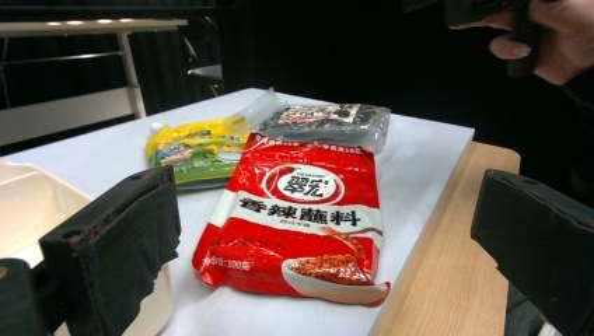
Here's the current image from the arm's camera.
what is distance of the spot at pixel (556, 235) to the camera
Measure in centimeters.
About 6.7 centimeters.

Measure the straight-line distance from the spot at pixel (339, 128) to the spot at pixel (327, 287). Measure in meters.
About 0.256 meters.

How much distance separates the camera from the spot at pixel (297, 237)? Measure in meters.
About 0.239 meters.

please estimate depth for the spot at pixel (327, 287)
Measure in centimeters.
About 20.5 centimeters.

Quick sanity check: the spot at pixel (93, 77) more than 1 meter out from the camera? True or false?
True.

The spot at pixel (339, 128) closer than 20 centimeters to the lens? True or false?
False.

